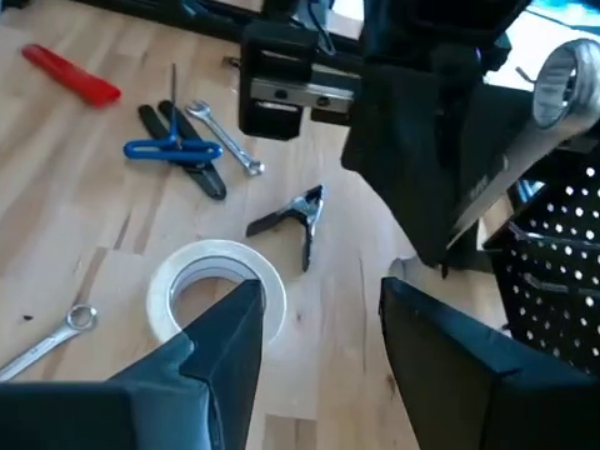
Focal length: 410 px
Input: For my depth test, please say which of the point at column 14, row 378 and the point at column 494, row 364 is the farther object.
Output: the point at column 14, row 378
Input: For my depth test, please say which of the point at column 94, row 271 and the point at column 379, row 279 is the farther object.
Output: the point at column 379, row 279
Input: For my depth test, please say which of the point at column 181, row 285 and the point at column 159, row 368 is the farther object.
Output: the point at column 181, row 285
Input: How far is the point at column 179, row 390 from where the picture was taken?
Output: 4.8 cm
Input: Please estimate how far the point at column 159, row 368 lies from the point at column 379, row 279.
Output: 39.3 cm
